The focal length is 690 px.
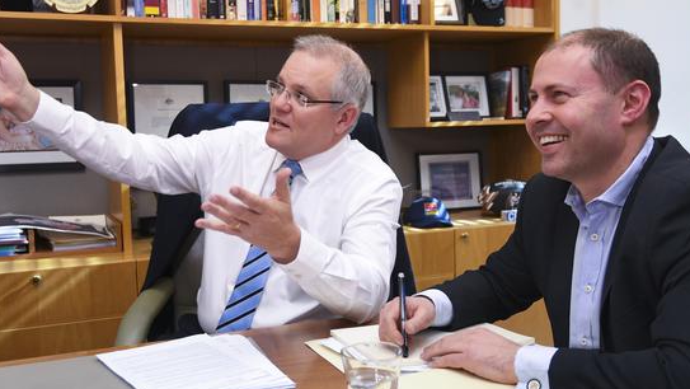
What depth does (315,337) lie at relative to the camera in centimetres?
132

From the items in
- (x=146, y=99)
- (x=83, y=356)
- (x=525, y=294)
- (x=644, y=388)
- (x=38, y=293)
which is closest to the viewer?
(x=644, y=388)

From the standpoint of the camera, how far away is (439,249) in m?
2.79

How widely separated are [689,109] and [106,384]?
362cm

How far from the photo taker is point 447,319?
1353 mm

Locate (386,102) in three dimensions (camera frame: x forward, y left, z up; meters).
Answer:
(3.23, -0.20, 0.43)

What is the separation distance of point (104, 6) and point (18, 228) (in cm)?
88

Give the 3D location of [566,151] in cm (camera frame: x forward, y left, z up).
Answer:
(128, -41, 8)

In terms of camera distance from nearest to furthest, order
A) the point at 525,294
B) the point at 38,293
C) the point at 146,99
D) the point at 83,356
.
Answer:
the point at 83,356 → the point at 525,294 → the point at 38,293 → the point at 146,99

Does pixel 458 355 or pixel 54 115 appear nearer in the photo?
pixel 458 355

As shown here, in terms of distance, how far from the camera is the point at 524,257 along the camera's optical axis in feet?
4.88

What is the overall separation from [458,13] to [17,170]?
1915mm

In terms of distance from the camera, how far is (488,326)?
1.33 metres

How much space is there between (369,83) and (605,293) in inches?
36.8

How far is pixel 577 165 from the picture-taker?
129cm

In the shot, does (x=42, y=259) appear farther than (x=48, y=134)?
Yes

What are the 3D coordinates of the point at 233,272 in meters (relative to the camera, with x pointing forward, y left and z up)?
(1.73, 0.28, -0.19)

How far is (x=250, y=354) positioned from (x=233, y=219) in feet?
0.79

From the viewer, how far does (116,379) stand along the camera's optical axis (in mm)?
1097

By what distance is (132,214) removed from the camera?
2.79 m

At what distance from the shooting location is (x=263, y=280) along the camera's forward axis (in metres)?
1.63

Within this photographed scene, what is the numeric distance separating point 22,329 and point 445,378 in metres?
1.65
